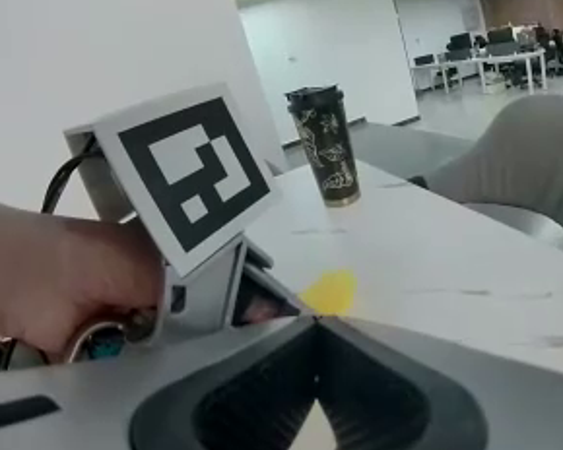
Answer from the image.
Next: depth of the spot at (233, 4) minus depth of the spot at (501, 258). about 939 mm
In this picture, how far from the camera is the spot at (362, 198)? about 469 mm
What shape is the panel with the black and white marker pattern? Square
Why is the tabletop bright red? The tabletop isn't red; it's white with some faint grey streaks.
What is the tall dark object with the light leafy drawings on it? It's a tumbler, or travel cup, with a lid.
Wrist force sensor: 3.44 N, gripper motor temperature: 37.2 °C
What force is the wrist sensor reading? 3.44 N
